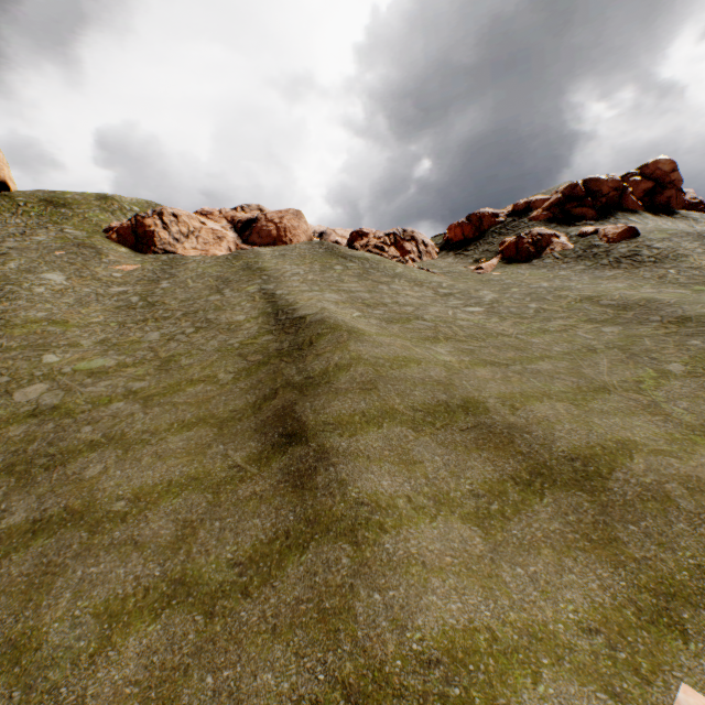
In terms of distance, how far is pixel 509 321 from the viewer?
874 inches

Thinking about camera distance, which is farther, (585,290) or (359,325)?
(585,290)

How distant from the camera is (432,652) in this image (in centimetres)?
558

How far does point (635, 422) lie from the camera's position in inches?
450

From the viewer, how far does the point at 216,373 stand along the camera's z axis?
1608 centimetres

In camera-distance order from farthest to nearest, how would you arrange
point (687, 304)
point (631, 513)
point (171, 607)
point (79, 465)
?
1. point (687, 304)
2. point (79, 465)
3. point (631, 513)
4. point (171, 607)

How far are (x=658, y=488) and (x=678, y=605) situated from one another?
2.90 metres

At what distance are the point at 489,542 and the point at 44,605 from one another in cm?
952

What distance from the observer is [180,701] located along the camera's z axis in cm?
560

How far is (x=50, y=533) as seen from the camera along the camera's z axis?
29.5 feet

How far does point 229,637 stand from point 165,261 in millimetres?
37979

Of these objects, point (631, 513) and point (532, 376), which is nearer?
point (631, 513)

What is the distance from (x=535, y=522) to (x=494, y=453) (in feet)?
7.53

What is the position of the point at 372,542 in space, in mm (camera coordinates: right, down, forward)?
(427, 3986, 7395)

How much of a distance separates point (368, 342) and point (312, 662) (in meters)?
11.7

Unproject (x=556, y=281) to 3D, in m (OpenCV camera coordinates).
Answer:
(17.25, -6.00, 29.77)

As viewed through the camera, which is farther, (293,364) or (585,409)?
(293,364)

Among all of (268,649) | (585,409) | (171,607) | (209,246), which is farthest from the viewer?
(209,246)

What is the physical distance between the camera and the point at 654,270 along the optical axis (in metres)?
27.7

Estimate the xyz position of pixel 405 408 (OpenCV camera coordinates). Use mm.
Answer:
(1790, 1864, 11812)

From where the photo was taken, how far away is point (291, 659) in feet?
19.1

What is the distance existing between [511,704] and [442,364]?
36.1 ft

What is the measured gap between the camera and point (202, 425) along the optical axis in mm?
12648
